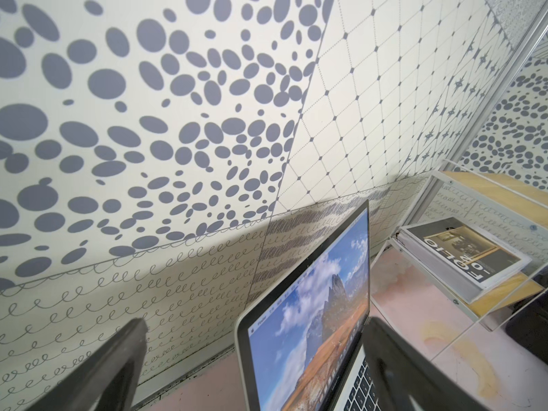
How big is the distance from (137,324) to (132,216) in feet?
0.49

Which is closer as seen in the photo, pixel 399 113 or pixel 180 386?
pixel 180 386

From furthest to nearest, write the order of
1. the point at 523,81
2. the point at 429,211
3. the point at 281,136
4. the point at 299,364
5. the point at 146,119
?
the point at 429,211
the point at 523,81
the point at 281,136
the point at 299,364
the point at 146,119

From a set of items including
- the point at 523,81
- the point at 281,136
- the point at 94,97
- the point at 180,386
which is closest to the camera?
the point at 94,97

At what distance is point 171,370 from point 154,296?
0.635 ft

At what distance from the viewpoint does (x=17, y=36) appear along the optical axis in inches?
4.38

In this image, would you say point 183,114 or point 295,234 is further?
point 295,234

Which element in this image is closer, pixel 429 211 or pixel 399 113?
pixel 399 113

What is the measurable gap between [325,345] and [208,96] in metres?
0.28

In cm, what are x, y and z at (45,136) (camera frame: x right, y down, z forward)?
(-15.1, -4.3, 13.9)

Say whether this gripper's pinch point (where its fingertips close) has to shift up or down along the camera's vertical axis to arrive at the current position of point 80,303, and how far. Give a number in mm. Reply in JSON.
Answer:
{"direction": "down", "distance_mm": 45}

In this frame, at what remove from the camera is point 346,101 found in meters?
0.32

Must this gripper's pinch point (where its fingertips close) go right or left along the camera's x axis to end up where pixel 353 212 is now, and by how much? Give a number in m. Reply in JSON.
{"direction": "right", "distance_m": 0.116}

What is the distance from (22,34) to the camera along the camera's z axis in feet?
0.37

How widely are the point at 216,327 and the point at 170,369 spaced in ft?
0.31

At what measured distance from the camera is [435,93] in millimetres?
490

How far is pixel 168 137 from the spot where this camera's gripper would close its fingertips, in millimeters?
163

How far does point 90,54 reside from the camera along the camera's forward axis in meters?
0.13

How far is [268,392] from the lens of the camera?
19.1cm

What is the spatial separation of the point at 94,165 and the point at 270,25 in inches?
7.17

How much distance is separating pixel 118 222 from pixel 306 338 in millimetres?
211

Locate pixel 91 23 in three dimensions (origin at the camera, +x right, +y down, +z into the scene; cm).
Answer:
(-11.0, -10.2, 12.7)

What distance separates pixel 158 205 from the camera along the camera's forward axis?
21.9 centimetres

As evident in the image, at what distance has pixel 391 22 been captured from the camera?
295 millimetres

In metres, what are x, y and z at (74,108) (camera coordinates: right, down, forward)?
(-0.133, -0.061, 0.141)

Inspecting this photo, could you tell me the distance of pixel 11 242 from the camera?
0.512ft

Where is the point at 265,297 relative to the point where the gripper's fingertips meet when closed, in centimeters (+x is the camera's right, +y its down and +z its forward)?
(0.1, 1.7, 8.2)
